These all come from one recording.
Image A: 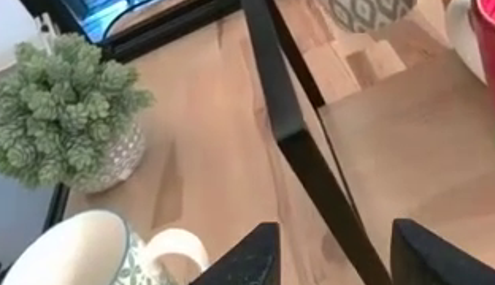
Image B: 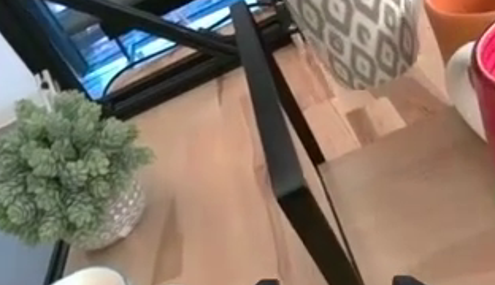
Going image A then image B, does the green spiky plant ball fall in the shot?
Yes.
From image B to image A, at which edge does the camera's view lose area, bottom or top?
Top.
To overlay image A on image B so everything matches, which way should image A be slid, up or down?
Down.
